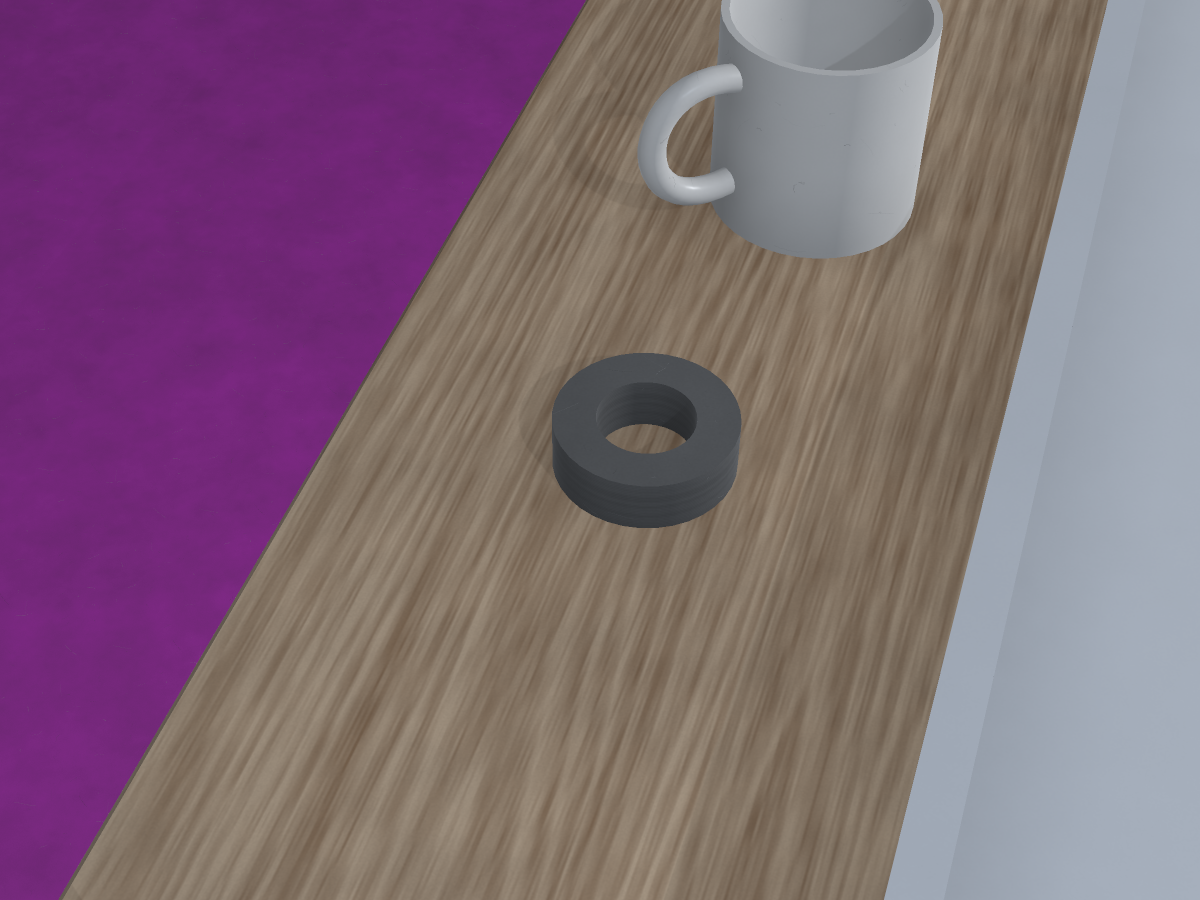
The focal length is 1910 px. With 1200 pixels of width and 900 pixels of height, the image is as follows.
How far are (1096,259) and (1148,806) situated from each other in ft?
0.764

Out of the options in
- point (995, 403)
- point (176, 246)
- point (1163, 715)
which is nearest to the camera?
point (1163, 715)

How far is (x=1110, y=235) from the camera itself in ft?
2.270

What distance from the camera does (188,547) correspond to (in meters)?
1.663

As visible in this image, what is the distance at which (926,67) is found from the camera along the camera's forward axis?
646 millimetres

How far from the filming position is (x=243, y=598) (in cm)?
57.3

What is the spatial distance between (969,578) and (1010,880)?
8.5 centimetres

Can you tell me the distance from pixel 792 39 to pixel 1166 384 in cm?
18.8

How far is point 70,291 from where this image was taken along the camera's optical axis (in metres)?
1.896

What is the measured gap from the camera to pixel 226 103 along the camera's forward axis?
211.9 centimetres

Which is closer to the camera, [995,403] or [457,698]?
[457,698]

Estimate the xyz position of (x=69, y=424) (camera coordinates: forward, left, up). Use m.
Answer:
(1.766, 0.491, 0.024)

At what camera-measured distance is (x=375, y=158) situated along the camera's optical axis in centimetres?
205.2

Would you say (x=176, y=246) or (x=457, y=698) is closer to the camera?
(x=457, y=698)

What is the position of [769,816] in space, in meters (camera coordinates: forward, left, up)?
(0.521, -0.046, -0.100)

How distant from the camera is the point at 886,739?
0.539 m

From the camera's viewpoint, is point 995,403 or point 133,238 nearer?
point 995,403

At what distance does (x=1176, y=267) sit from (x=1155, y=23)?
0.157m

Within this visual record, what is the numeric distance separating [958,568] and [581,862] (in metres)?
0.155

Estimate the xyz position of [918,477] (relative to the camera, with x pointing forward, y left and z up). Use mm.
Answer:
(610, -102, -9)

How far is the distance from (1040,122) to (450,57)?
1516mm

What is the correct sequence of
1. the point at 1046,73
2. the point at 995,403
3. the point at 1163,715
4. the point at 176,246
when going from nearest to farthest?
the point at 1163,715, the point at 995,403, the point at 1046,73, the point at 176,246

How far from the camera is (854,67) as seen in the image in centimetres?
71.0
